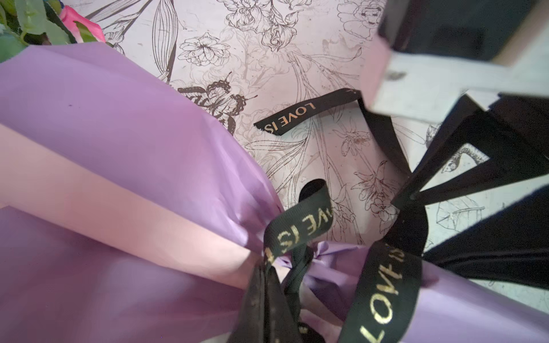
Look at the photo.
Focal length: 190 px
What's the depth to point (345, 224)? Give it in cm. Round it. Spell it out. Seventeen centimetres.
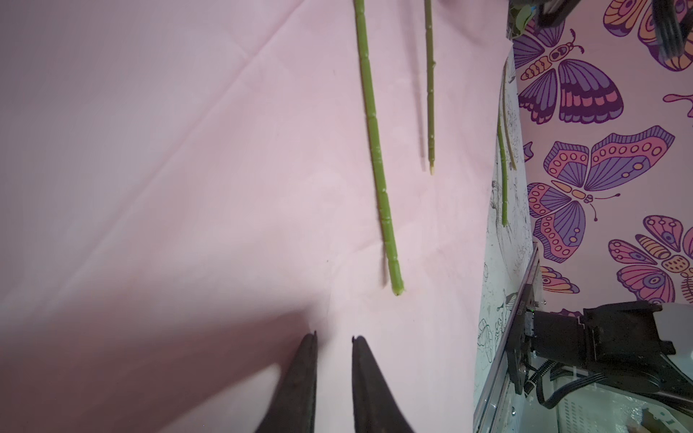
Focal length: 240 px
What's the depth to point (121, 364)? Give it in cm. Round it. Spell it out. Six centimetres.
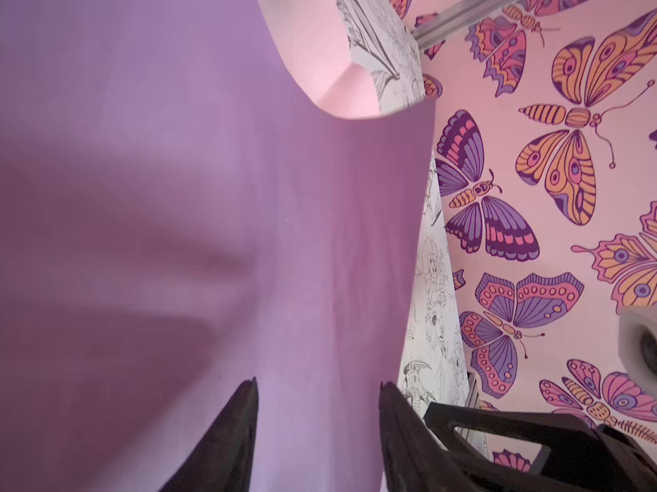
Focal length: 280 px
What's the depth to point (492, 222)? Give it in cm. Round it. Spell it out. Sixty-one centimetres.
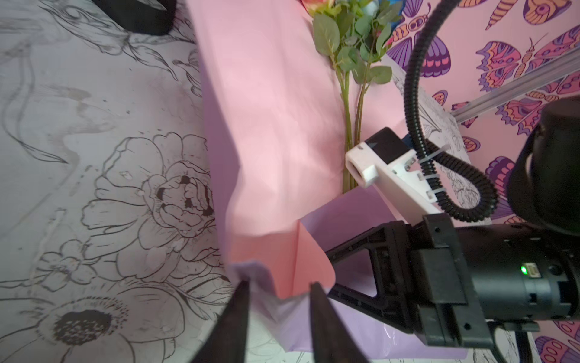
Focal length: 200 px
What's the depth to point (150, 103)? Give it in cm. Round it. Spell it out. Sixteen centimetres.
